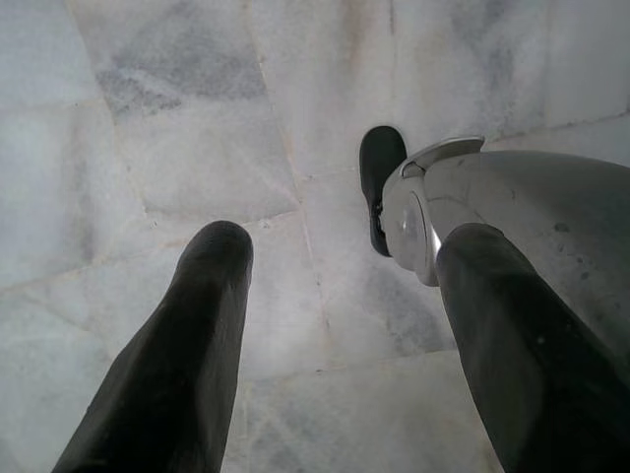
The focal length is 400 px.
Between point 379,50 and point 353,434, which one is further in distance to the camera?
point 353,434

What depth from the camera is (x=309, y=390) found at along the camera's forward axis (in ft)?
2.108

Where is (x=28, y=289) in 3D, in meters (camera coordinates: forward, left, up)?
(0.641, 0.466, -0.079)

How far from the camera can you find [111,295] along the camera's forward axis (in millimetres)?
631

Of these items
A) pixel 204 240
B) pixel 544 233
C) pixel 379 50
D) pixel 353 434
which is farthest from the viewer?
pixel 353 434

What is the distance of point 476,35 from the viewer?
532 mm

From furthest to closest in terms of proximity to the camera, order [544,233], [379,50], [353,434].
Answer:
[353,434] → [379,50] → [544,233]

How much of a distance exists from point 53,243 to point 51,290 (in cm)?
7.8

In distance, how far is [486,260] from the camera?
0.277 ft

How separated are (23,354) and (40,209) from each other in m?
0.257

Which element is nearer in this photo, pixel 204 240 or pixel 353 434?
pixel 204 240

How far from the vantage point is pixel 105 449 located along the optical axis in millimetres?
63

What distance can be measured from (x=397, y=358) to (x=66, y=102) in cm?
63.2

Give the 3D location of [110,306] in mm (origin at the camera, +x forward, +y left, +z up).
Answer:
(634, 327, -107)

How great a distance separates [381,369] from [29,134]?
2.138 ft

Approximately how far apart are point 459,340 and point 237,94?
21.40 inches

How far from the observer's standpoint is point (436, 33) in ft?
1.755

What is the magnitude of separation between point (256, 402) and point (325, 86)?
509 millimetres

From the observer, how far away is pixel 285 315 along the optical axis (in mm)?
625

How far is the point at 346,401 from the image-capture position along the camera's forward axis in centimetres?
64.1

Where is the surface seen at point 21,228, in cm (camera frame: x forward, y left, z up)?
(62.2, 46.4, 2.0)

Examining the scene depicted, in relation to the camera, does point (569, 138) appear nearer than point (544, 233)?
No

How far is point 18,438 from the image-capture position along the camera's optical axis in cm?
69.6
